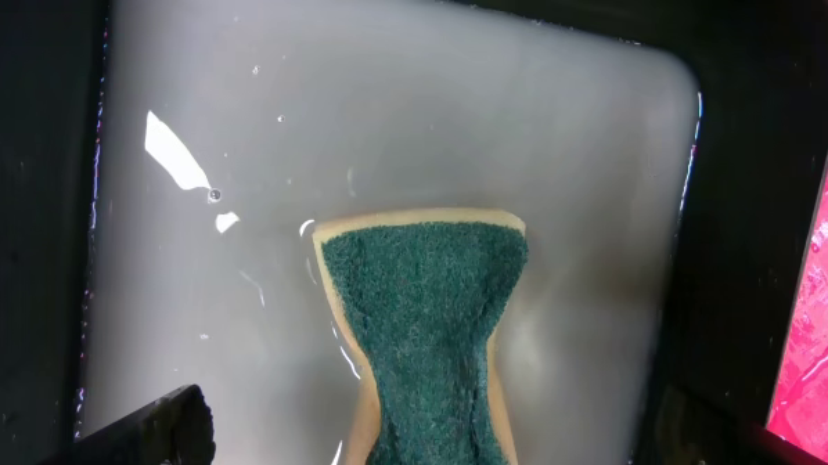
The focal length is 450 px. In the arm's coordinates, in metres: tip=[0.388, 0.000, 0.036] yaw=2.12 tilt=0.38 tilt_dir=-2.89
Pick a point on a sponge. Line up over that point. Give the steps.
Sponge: at (428, 332)
Where the gripper would land: (423, 377)
Error right in the image ≈ 0.001 m
Error up in the image ≈ 0.012 m
Image right, in the arm's axes = (cos(yaw), sin(yaw)) = (cos(2.12), sin(2.12)) = (-0.522, 0.853)
Image up, in the arm's axes = (-sin(yaw), cos(yaw)) = (-0.853, -0.522)
Move = error right · image right + error up · image up = 0.001 · (-0.522, 0.853) + 0.012 · (-0.853, -0.522) = (-0.011, -0.005) m
New position = tip + move = (0.388, 0.000) + (-0.011, -0.005) = (0.377, -0.005) m
Length of the move = √((-0.011)² + (-0.005)²) = 0.012 m
Lined up before the move (within 0.02 m)? 0.012 < 0.02, so yes
